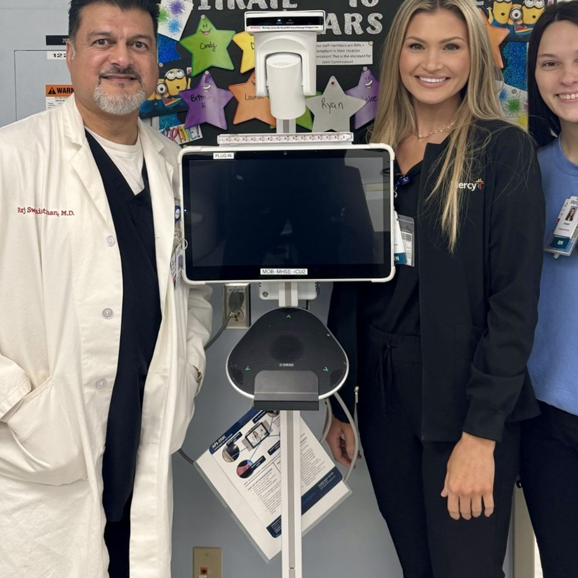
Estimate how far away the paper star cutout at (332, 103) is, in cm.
199.4
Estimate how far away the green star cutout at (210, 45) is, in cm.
198.9
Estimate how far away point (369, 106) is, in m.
1.99
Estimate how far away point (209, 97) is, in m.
1.99
